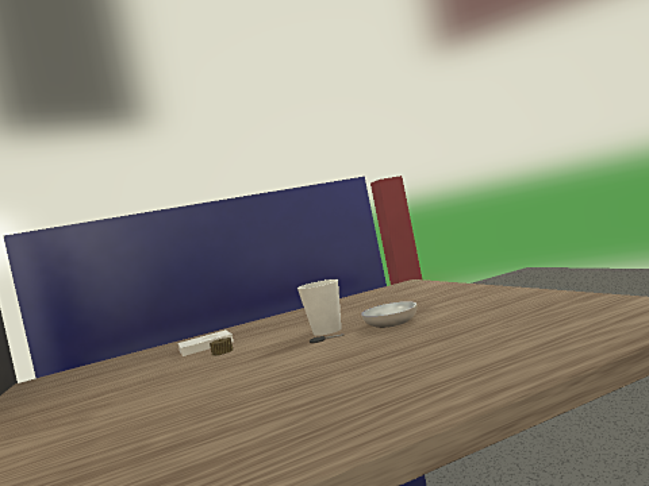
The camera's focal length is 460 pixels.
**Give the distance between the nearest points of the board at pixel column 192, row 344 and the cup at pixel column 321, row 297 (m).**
0.172

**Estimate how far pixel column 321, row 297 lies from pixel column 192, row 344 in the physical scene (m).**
0.273

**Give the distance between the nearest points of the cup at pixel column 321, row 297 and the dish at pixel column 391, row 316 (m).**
0.041

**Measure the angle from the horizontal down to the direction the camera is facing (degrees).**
2

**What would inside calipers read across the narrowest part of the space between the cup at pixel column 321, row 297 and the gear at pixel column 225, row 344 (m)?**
0.141

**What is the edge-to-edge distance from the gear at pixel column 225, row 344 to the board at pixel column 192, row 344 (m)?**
0.047

